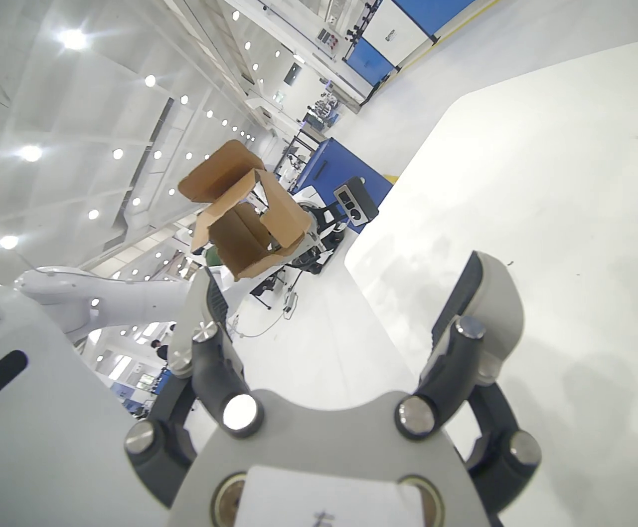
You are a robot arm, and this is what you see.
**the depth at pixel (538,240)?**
About 0.30 m

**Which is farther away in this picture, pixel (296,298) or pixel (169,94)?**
Pixel (169,94)

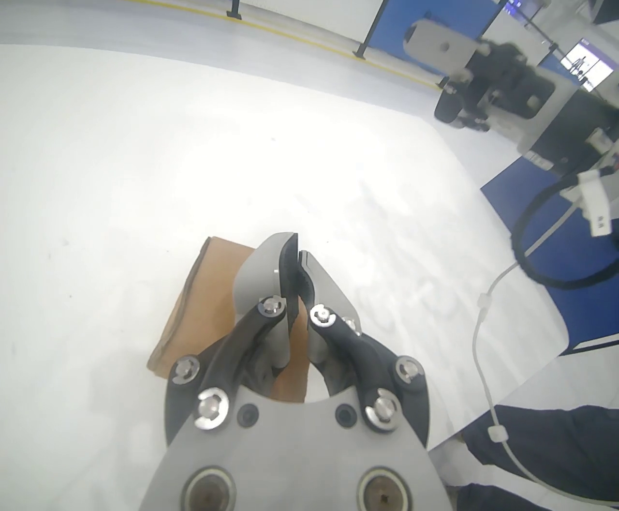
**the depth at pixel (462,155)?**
About 2.66 m

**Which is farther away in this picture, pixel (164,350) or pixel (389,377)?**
Pixel (164,350)

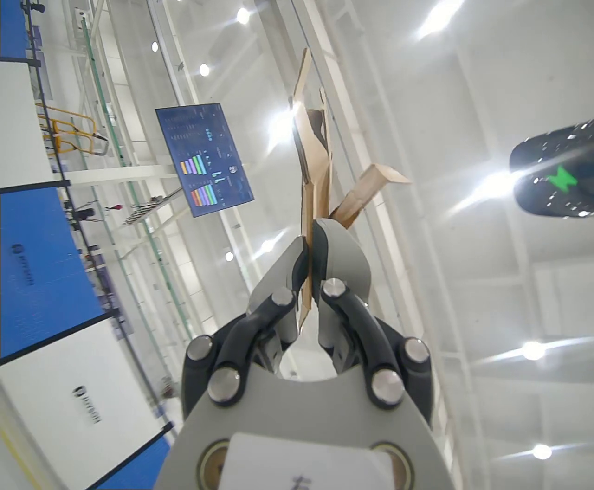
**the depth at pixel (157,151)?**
About 4.40 m

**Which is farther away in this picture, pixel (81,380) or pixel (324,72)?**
Pixel (324,72)

